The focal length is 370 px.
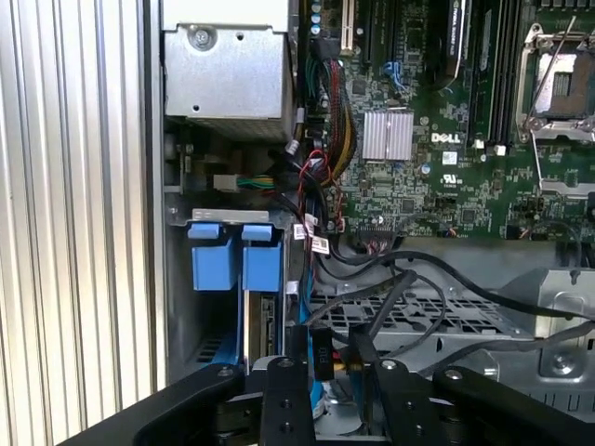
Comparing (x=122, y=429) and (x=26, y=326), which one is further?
(x=26, y=326)

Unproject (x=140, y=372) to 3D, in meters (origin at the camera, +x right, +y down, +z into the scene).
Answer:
(-0.163, 0.151, 0.381)

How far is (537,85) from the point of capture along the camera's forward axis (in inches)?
12.79

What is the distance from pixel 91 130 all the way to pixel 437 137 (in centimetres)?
32.5

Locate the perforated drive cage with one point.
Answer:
[434,314]

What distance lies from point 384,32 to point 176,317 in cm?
28.9

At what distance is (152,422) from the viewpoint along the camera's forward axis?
0.278ft

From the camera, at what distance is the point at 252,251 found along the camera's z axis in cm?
21.1

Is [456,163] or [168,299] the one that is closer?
[168,299]

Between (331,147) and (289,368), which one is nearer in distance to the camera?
(289,368)

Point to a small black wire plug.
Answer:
(321, 356)

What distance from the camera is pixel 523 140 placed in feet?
1.089

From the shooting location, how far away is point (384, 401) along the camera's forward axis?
0.305 feet

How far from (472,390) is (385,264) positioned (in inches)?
9.92

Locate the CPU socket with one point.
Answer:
(562, 83)

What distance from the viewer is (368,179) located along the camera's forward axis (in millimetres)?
341

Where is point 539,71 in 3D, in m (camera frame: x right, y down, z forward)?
(0.216, -0.140, 0.323)

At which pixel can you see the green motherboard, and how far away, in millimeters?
(437, 185), 341 millimeters

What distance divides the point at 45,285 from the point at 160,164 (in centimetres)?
26.3

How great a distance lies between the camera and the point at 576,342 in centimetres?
27.5

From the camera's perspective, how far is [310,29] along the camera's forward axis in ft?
1.011

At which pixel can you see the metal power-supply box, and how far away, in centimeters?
(224,79), 19.0 centimeters
